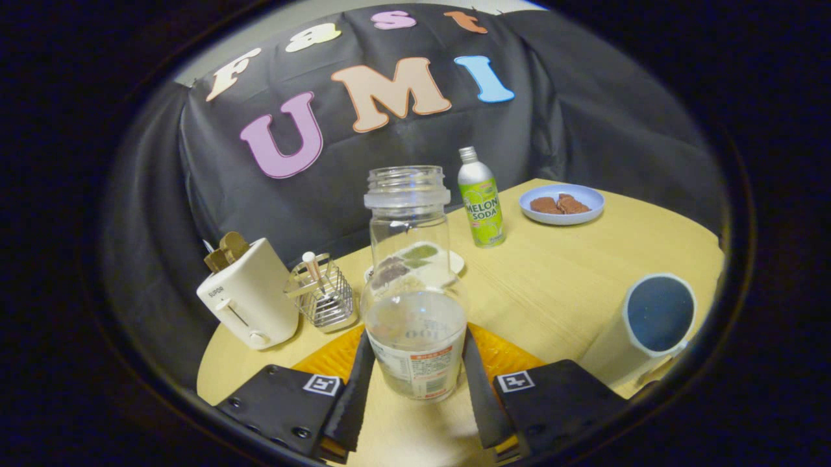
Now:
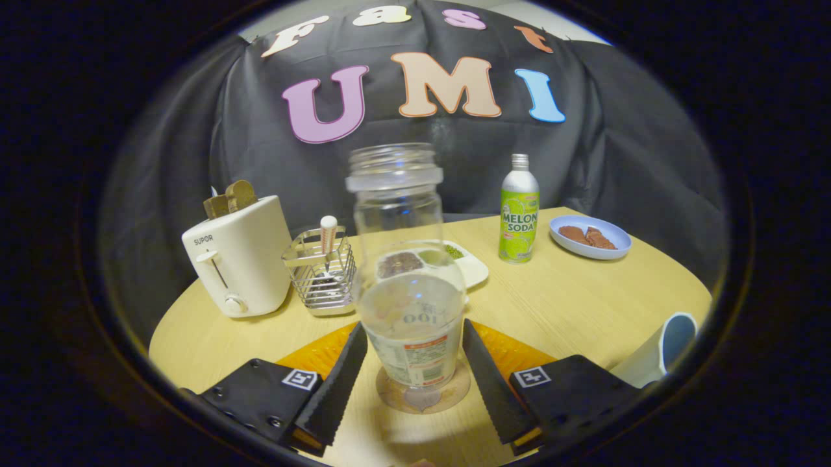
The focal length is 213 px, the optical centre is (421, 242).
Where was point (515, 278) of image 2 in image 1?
[492, 263]
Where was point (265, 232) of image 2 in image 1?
[265, 272]
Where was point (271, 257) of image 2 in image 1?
[275, 293]
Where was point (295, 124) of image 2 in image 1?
[261, 162]
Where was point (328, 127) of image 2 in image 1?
[293, 159]
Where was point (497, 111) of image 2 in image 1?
[447, 104]
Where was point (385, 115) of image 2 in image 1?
[342, 136]
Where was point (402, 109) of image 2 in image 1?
[356, 126]
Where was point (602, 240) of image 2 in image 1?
[574, 205]
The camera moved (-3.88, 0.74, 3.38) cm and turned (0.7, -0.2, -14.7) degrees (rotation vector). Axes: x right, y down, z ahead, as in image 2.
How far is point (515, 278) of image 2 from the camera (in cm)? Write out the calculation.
Same point in image 1: (492, 263)
Lens distortion: too large to triangulate
Depth by eye ≈ 28.9 cm
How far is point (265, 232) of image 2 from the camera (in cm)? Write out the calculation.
Same point in image 1: (265, 272)
Lens distortion: too large to triangulate
Depth by eye ≈ 24.5 cm
